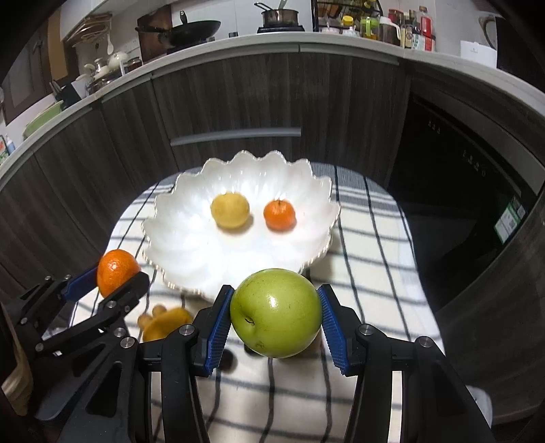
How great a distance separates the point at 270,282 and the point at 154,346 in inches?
2.38

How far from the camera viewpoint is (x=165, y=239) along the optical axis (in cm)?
29.1

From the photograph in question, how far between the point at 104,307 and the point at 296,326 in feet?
0.347

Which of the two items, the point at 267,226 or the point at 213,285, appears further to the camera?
the point at 267,226

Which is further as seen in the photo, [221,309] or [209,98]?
[209,98]

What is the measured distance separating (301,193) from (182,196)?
0.686 ft

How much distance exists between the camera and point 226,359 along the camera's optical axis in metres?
0.207

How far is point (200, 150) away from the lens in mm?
841

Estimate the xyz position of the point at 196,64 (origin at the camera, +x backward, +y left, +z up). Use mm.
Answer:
(-541, 292, 625)

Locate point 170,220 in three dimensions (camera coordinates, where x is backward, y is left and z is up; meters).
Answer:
(-0.316, 0.174, 0.024)

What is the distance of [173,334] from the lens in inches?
2.79

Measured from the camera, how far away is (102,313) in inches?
3.10

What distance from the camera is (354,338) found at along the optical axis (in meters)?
0.071

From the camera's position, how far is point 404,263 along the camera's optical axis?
0.273 m

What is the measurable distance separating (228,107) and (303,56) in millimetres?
342

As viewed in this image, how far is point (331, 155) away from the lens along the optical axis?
2.645 ft

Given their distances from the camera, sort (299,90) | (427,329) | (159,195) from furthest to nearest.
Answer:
1. (299,90)
2. (159,195)
3. (427,329)

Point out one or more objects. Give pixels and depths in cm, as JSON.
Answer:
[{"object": "cloth-covered table", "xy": [375, 239], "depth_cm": 30.8}, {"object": "bowl", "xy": [184, 239], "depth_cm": 31.8}, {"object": "green apple", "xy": [276, 312], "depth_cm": 8.8}]
